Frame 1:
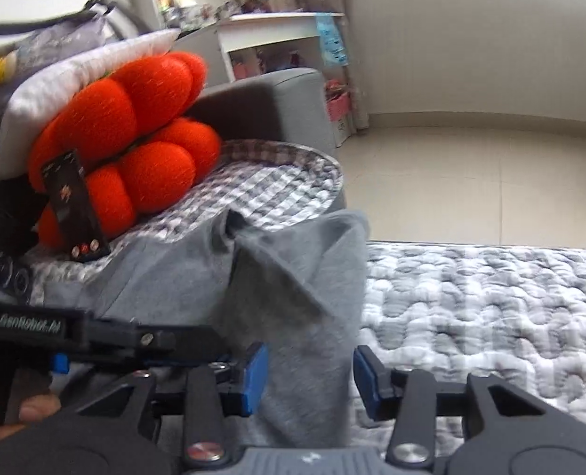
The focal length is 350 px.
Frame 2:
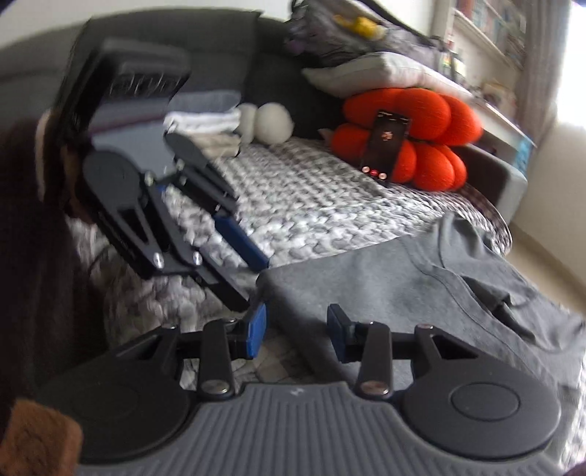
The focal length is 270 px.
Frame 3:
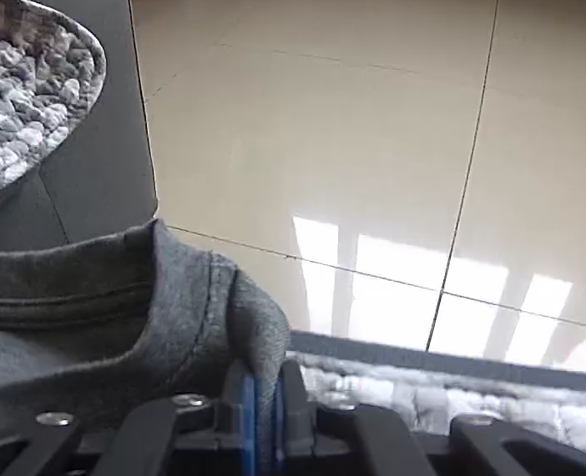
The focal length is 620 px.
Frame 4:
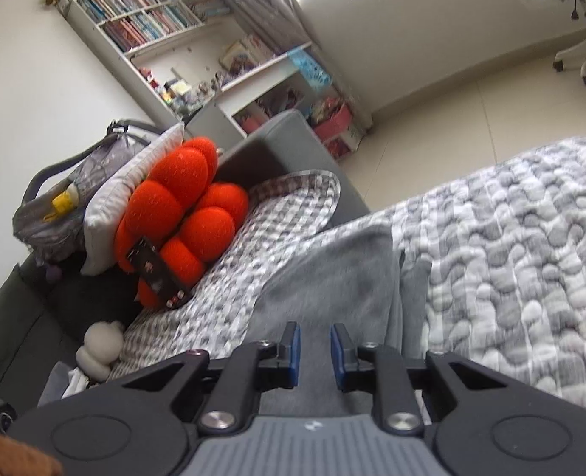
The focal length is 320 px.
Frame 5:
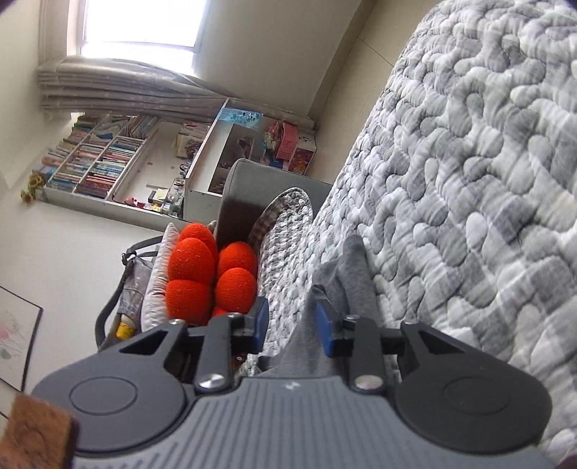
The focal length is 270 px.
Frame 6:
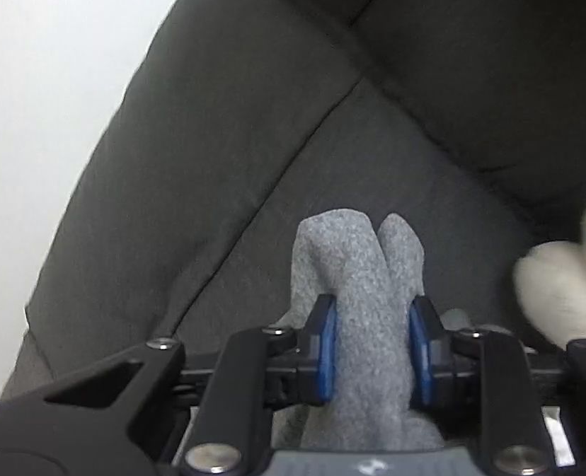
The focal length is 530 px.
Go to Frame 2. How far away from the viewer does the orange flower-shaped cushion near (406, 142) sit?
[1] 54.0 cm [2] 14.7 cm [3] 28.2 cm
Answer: [1] 54.0 cm
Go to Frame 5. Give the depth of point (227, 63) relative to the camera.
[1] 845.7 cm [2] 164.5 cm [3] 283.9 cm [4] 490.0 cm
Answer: [2] 164.5 cm
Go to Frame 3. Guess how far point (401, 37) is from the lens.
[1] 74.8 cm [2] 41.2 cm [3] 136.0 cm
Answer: [3] 136.0 cm
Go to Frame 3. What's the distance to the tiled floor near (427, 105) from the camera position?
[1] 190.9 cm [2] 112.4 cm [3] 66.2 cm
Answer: [2] 112.4 cm
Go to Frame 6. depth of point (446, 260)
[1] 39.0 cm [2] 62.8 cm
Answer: [1] 39.0 cm
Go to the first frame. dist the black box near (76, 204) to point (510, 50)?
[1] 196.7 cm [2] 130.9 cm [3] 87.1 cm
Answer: [1] 196.7 cm
